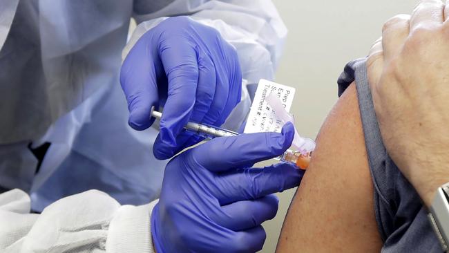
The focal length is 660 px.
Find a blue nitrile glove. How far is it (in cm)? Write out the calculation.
Position in the image: (181, 80)
Edges: (153, 152), (202, 25)
Size in pixels = √((202 − 153)² + (152 − 25)²) = 136 px
Real size ≈ 11.2 cm
Distance = focal length × real size ÷ size in pixels = 660 × 11.2 ÷ 136 = 54.4 cm
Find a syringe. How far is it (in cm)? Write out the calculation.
Position in the image: (226, 133)
Edges: (151, 113), (309, 162)
Size in pixels = √((309 − 151)² + (162 − 113)²) = 165 px
Real size ≈ 12.9 cm
Distance = focal length × real size ÷ size in pixels = 660 × 12.9 ÷ 165 = 51.6 cm
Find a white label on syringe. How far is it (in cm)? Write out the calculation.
Position in the image: (264, 110)
Edges: (251, 133), (280, 84)
Size in pixels = √((280 − 251)² + (133 − 84)²) = 57 px
Real size ≈ 4.2 cm
Distance = focal length × real size ÷ size in pixels = 660 × 4.2 ÷ 57 = 48.6 cm
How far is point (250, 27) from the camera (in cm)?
69.3
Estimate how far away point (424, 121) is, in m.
0.415
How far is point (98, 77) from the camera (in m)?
0.680
